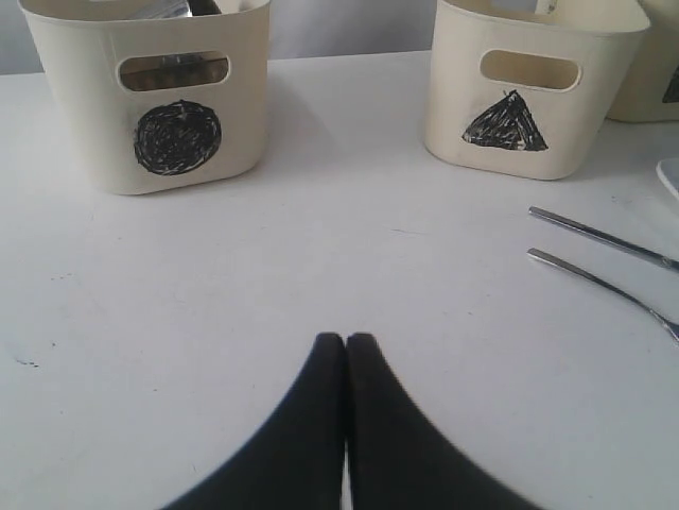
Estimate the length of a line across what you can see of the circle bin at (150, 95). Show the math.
Real size ≈ 14.9 cm
Edge pixels: (57, 97), (265, 97)
Apparent size = 265 − 57 = 208 px
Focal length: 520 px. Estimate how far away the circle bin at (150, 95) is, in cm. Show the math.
Depth = focal length × real size ÷ apparent size = 520 × 14.9 ÷ 208 = 37.2 cm
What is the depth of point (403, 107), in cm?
61.5
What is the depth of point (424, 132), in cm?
51.7
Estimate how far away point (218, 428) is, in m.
0.265
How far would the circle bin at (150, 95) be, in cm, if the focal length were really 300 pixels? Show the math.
Depth = focal length × real size ÷ apparent size = 300 × 14.9 ÷ 208 = 21.5 cm
